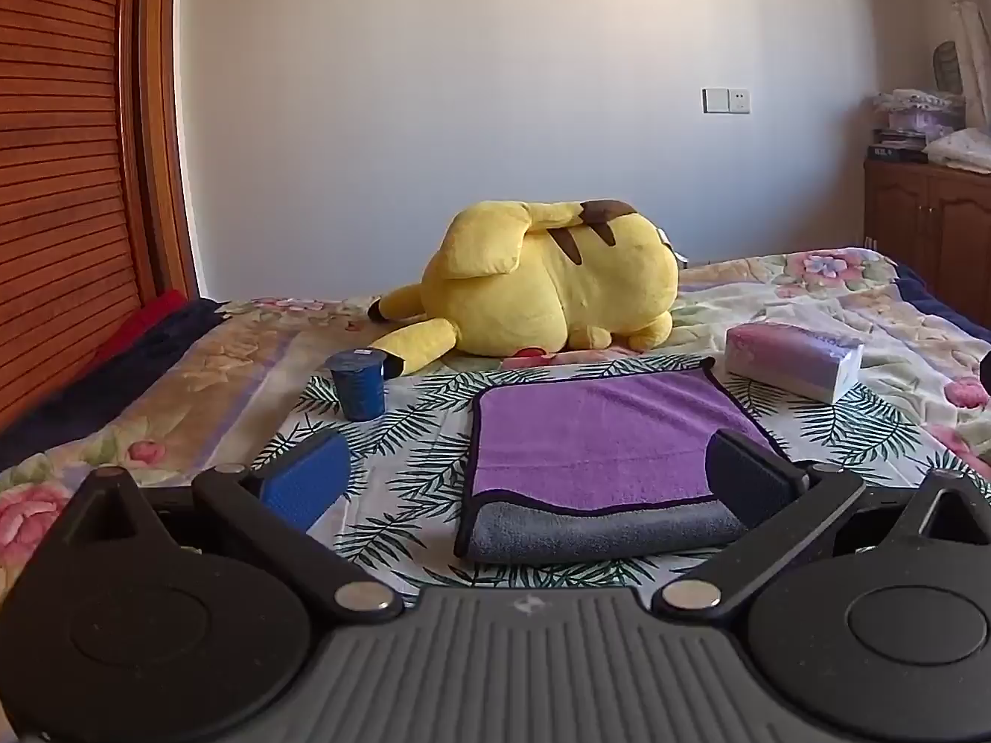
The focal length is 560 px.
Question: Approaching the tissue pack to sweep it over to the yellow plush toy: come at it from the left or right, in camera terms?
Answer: right

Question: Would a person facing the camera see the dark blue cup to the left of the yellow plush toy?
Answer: no

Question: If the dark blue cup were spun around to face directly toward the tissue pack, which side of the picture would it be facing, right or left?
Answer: right

